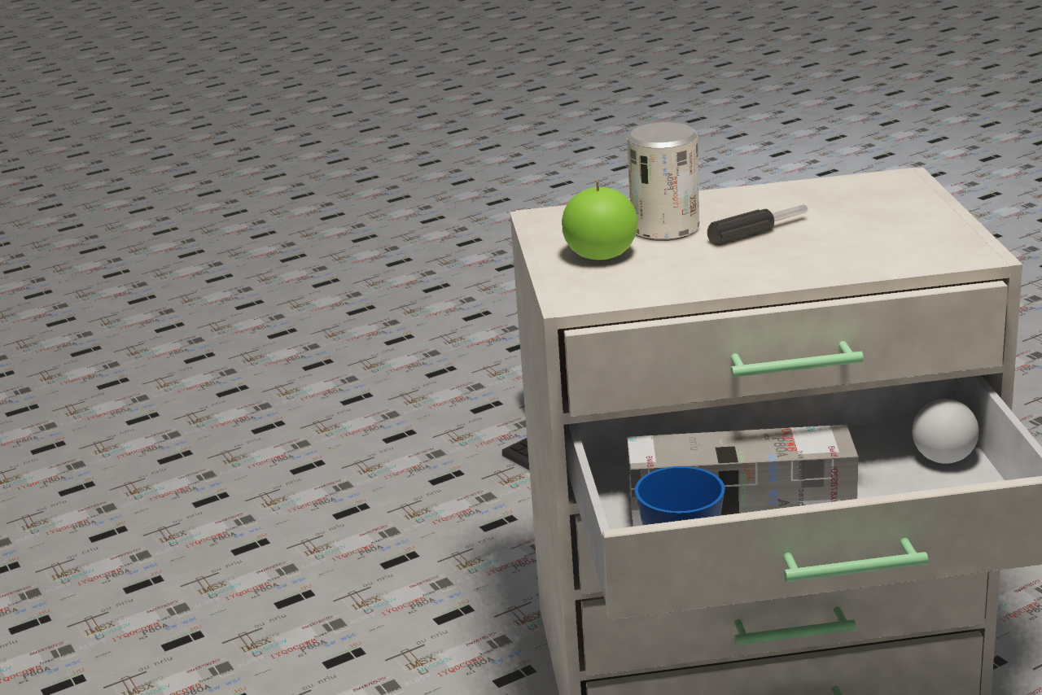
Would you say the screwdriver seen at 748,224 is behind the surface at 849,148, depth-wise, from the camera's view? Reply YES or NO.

NO.

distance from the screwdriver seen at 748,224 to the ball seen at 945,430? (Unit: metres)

About 0.29 metres.

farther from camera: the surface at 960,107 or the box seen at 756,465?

The surface at 960,107.

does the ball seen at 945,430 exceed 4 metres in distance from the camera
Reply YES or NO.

NO.

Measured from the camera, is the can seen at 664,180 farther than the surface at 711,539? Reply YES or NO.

YES.

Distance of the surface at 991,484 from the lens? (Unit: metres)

About 1.48 metres.

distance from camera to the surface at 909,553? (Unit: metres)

About 1.47 metres.

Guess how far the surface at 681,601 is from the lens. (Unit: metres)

About 1.49 metres.

